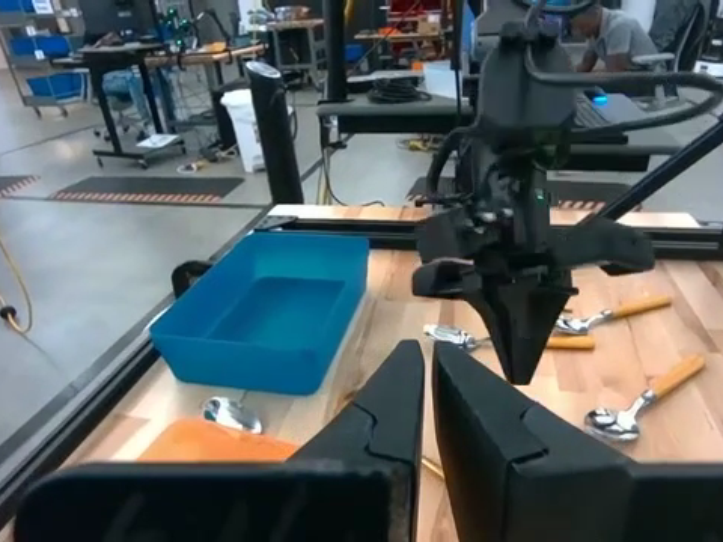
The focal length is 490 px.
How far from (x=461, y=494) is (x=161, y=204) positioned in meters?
3.781

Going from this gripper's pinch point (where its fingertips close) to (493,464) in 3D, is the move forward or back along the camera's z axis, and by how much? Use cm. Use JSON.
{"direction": "back", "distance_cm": 4.5}

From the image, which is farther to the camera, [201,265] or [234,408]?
[201,265]

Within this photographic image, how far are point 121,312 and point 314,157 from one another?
192.1cm

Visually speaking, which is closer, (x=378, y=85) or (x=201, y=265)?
(x=201, y=265)

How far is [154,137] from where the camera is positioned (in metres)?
4.646

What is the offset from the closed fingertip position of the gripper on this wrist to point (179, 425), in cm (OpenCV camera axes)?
(-15.9, 10.3, 28.4)

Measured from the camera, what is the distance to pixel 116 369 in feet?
1.767

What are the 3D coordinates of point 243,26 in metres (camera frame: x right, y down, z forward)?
(-1.262, -2.618, 5.274)

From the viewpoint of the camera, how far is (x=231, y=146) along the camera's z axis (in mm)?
4465

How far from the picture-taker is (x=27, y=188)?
4023 millimetres

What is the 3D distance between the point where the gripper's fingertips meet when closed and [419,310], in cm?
51.9

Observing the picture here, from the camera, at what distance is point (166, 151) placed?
4596mm

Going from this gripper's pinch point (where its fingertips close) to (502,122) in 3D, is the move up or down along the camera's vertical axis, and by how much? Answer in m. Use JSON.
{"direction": "up", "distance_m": 0.111}

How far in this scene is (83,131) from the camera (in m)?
5.301

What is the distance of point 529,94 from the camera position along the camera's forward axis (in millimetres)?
294

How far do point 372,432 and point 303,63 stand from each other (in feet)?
21.462

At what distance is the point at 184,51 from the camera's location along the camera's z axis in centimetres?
437.6

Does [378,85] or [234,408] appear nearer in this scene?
[234,408]

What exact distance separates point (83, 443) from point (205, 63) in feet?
15.176

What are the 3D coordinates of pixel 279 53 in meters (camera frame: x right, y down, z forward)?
(-0.942, -2.505, 5.666)

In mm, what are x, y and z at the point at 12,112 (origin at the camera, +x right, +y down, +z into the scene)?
(-3996, -1821, 5733)

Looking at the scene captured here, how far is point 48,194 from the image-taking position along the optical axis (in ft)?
12.739

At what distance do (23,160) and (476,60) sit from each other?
553.9 centimetres

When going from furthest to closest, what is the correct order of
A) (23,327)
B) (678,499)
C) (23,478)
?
1. (23,327)
2. (23,478)
3. (678,499)

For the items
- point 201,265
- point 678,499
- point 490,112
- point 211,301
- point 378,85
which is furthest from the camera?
point 378,85

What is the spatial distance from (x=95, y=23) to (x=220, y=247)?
8.106 feet
